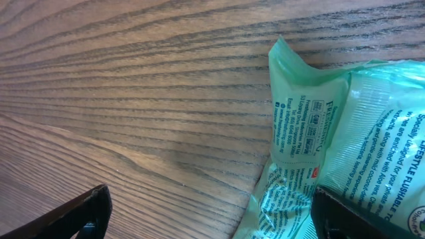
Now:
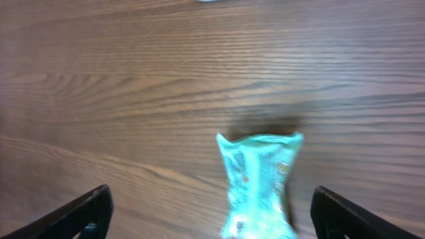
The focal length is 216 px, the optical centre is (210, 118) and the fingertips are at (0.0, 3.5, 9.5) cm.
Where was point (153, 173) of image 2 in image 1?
[125, 160]
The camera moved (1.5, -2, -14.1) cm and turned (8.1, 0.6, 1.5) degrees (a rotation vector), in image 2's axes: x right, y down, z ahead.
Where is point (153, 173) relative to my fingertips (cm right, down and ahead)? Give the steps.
Match in image 1: (125, 160)
Lens distortion: small
With the camera's turn undone = (125, 160) rotated by (-8.1, -0.6, -1.5) degrees = (121, 195)
Parallax in x = 121 − 153 = -32 px
Pixels from centre = 121 − 210 = -89 px
Depth = (focal length × move right − pixels from centre × move ahead) ÷ parallax = (216 × 1.5 − (-89) × (-14.1)) ÷ (-32) = (324 − 1254.9) ÷ (-32) = -930.9 ÷ (-32) = 29.1 cm
Right of the camera = (x − centre x) × depth ÷ focal length = (153 − 210) × 29.1 ÷ 216 = -7.7 cm
Down from the camera = (y − centre y) × depth ÷ focal length = (173 − 118) × 29.1 ÷ 216 = 7.4 cm
Offset = (right, down, depth) − fingertips = (-7.7, 7.4, 29.1) − (0.0, 3.5, 9.5) = (-7.7, 3.9, 19.6) cm
Would the fingertips close on that exact spot? no
